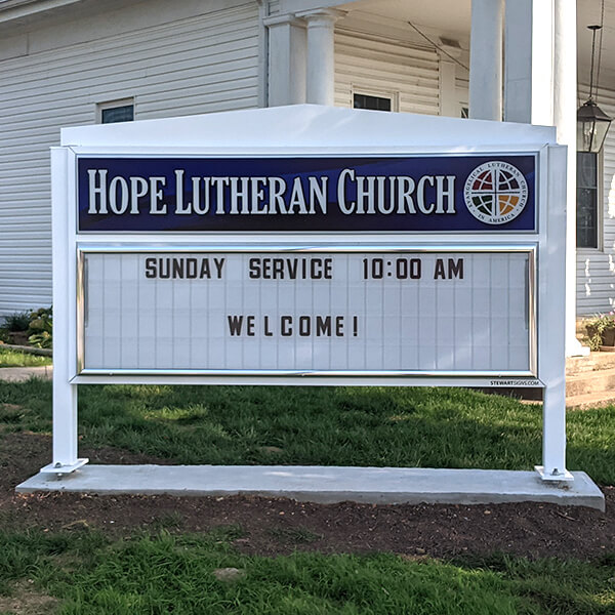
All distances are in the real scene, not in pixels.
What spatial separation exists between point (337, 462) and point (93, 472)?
1642mm

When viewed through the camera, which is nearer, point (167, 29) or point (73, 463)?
point (73, 463)

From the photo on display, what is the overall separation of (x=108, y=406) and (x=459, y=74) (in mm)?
8138

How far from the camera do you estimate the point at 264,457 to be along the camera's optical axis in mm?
6543

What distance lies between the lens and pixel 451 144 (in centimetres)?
559

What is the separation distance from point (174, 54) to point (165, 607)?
34.3ft

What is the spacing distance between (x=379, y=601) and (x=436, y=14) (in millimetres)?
9460

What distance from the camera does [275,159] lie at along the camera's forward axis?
18.4ft

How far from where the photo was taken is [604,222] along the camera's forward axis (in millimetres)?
15266

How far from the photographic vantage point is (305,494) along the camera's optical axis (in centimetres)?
537

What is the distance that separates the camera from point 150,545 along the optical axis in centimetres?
448

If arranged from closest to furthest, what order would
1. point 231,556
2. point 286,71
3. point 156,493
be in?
point 231,556
point 156,493
point 286,71

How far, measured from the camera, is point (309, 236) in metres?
5.59

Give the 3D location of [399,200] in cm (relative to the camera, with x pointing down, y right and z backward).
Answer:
(-63, 54, -555)

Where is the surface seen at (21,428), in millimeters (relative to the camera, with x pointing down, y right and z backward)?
(963, -2271, -7434)

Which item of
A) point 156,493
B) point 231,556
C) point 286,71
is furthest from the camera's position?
point 286,71

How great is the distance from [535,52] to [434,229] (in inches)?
161

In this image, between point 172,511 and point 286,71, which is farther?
point 286,71

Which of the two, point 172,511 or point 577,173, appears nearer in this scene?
point 172,511

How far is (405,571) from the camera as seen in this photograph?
421cm

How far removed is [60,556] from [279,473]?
5.42 feet

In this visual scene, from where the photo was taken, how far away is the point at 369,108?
12.8 metres

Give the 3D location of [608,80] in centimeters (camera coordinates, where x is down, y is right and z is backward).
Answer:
(-368, 488, -1521)
